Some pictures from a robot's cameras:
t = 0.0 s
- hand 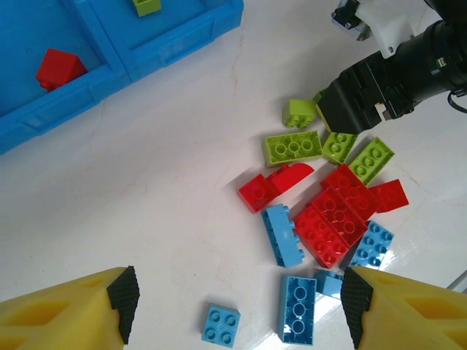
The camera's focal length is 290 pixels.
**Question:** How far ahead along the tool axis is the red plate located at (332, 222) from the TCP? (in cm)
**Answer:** 19.5

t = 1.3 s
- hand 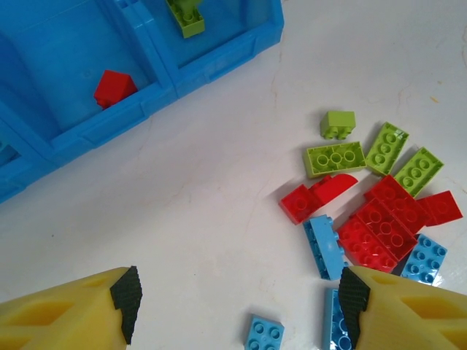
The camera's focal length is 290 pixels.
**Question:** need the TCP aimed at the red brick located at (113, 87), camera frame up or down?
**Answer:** up

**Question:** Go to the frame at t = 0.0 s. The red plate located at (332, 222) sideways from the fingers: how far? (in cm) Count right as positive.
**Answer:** 10.6

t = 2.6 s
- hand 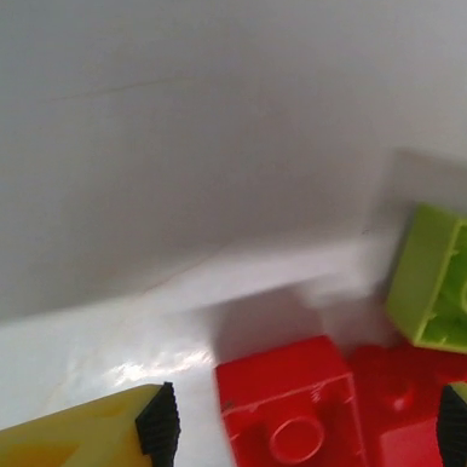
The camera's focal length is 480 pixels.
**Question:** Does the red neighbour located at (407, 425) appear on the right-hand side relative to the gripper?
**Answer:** yes

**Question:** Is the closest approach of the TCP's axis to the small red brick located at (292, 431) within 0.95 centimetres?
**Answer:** no

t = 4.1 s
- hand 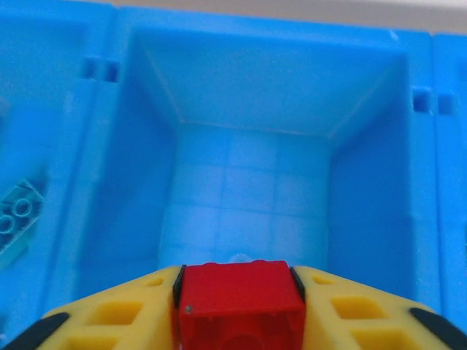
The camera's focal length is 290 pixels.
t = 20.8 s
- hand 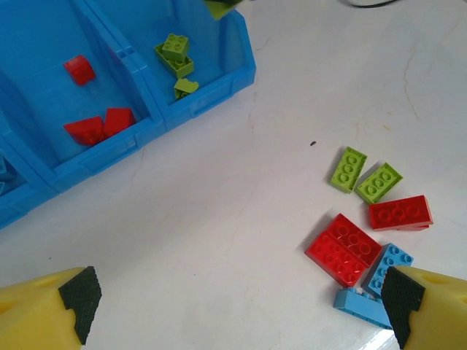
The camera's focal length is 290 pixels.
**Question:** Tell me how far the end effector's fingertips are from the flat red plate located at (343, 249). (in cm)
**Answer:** 28.5

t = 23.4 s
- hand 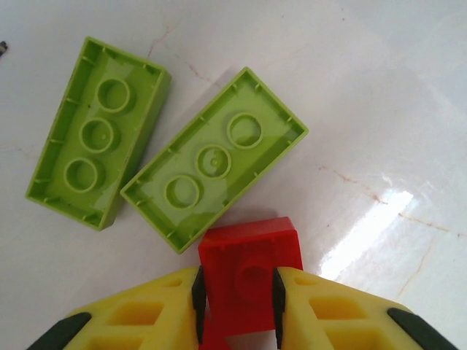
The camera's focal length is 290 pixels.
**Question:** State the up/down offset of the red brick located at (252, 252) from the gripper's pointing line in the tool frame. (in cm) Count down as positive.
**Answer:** -0.8

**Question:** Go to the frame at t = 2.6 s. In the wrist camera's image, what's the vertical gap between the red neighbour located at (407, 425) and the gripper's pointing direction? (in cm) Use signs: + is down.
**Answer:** 1.6

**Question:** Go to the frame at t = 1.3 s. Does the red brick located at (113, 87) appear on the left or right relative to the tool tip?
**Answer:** left

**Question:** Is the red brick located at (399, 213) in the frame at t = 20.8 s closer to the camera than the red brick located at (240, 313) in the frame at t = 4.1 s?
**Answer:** no

